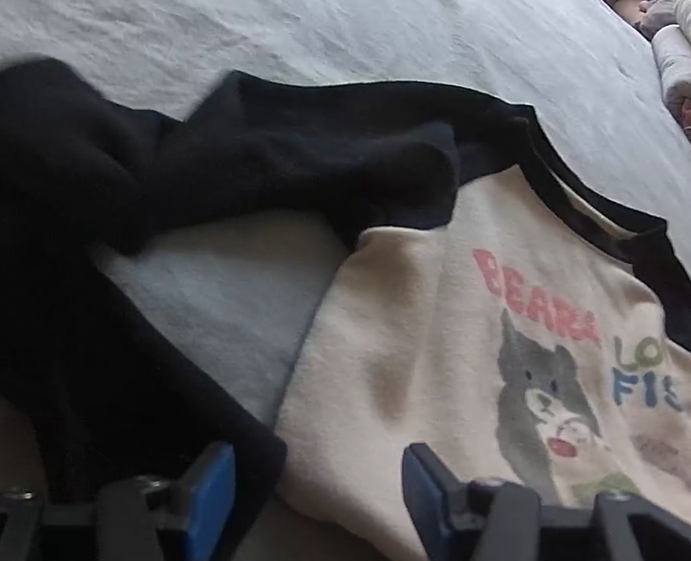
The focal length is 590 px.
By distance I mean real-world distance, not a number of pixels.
distance point 4,422 to point 639,11:
2009 millimeters
farthest of point 209,242 and point 493,547:
point 209,242
depth at point 155,231:
202 millimeters
viewer distance to point 639,11:
1589 millimeters
